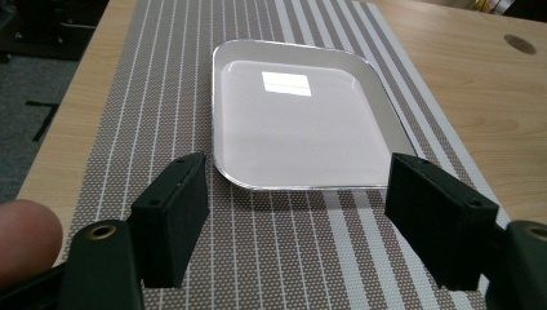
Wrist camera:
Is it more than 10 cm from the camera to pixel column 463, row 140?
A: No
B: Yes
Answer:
B
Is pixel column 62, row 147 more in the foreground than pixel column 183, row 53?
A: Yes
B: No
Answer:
A
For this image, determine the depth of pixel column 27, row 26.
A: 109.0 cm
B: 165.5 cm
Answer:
A
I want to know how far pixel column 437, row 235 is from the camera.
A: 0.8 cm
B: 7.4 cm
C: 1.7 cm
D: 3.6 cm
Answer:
B
